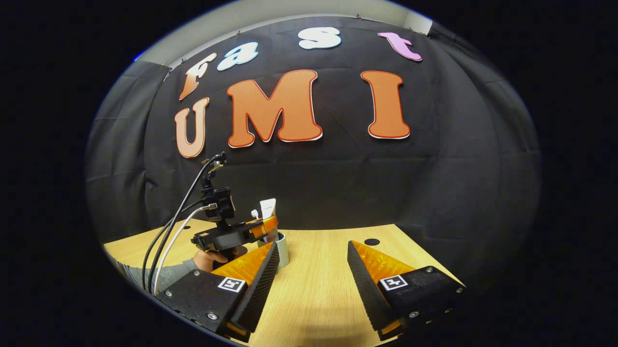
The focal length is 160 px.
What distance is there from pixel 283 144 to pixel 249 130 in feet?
0.482

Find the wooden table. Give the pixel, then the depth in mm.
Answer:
(318, 289), 244 mm

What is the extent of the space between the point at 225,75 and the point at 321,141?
22.36 inches

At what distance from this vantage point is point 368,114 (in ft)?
1.485

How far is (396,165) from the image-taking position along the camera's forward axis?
1.576ft

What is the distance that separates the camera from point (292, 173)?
1.787 feet

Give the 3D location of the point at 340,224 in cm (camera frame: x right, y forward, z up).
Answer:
(12.0, 56.8, -20.8)

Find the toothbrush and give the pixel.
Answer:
(253, 212)

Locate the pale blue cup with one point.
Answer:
(281, 250)

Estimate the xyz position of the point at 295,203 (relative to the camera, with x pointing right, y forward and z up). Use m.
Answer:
(-0.055, 0.572, -0.111)

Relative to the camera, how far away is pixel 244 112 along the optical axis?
0.498 m

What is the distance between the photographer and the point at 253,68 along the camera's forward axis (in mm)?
449

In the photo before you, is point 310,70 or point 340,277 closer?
point 340,277

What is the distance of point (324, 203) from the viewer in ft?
1.824

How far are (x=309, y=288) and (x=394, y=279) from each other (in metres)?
0.278

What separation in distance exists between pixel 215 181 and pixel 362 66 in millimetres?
811

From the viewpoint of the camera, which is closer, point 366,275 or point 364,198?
point 366,275

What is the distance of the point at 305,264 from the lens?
349 millimetres

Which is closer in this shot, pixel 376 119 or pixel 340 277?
pixel 340 277

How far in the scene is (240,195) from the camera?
1.966 feet
